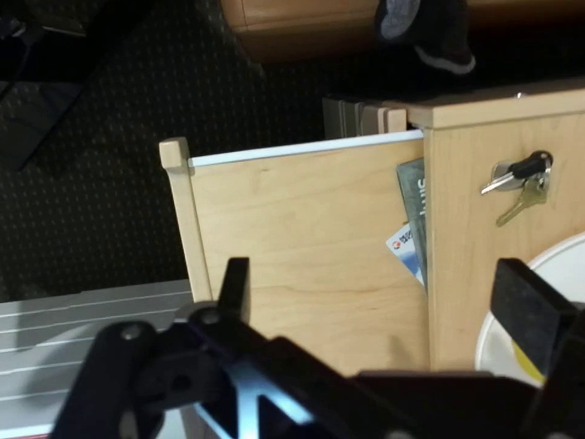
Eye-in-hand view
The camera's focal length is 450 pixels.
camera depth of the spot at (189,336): 11.1cm
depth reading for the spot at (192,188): 42.6cm
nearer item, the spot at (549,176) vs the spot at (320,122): The spot at (549,176)
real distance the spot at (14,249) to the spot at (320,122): 84.2cm
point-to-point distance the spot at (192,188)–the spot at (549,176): 32.6cm
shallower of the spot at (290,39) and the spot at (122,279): The spot at (290,39)
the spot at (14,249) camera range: 114.8cm
